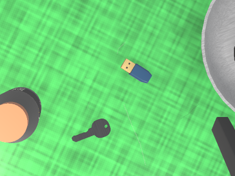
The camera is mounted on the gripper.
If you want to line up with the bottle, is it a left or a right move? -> left
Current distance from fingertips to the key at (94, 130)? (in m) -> 0.199
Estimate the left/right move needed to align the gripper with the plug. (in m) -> 0.050 to the right
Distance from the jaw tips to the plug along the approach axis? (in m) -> 0.162
